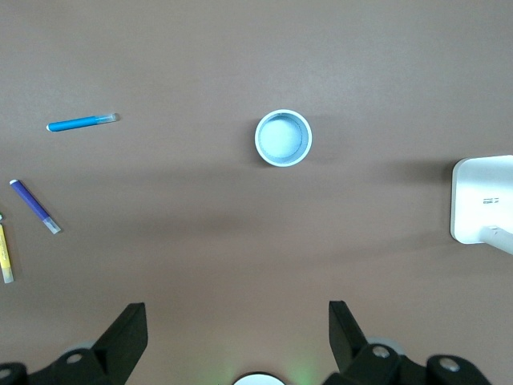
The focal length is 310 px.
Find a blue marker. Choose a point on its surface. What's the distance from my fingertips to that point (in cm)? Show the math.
Where the fingertips would meet: pixel (237, 306), depth ≈ 16.4 cm
Blue marker: pixel (91, 120), depth ≈ 58.4 cm
Forward = object depth − fingertip depth = 58.4 − 16.4 = 42.0 cm
Right of the fingertips ≈ -30.5 cm
Down from the fingertips ≈ -19.8 cm
Distance = √(forward² + right² + down²) = √(42.0² + (-30.5)² + (-19.8)²) = 55.6 cm
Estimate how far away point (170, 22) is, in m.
0.547
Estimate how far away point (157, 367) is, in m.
0.712
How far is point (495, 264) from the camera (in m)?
0.630
